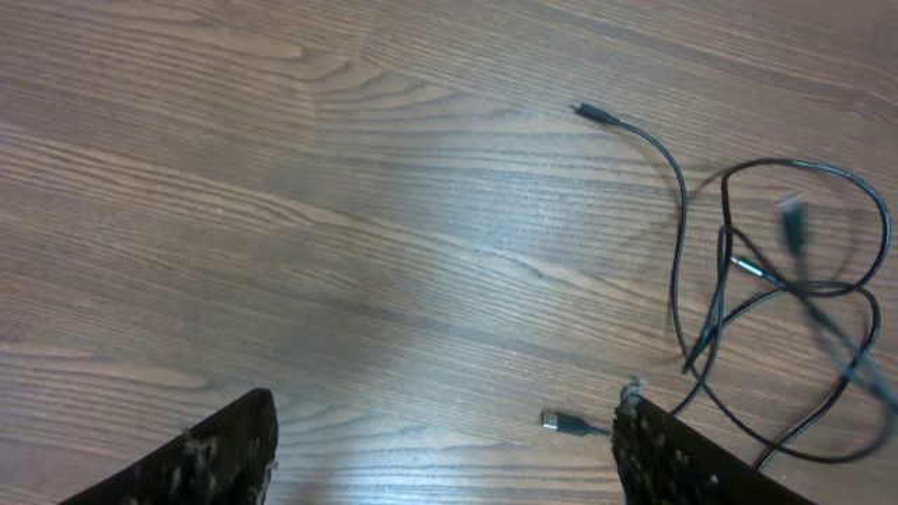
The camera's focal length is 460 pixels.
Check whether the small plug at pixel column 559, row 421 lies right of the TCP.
Yes.
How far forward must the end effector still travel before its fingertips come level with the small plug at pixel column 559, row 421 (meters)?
0.227 meters.
